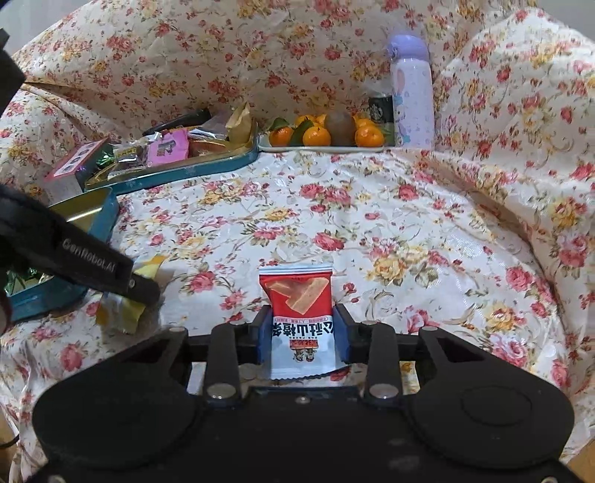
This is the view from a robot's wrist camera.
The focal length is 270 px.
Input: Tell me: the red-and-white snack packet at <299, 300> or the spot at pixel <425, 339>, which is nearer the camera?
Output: Should be the spot at pixel <425, 339>.
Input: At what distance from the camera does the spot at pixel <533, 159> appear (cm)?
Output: 19.9 cm or so.
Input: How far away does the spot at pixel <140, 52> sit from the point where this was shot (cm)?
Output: I'd estimate 34.1 cm.
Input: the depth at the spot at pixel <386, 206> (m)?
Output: Roughly 0.276 m.
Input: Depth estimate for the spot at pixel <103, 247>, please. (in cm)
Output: The spot at pixel <103, 247> sits about 10.4 cm away.
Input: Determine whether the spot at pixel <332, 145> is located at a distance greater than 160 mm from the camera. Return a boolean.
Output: true
